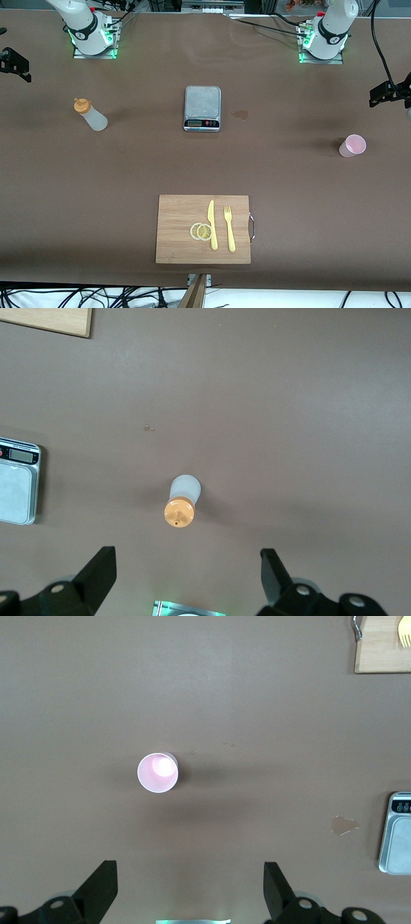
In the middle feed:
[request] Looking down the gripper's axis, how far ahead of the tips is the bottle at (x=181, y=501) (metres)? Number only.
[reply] 0.274
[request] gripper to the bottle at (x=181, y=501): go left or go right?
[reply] left
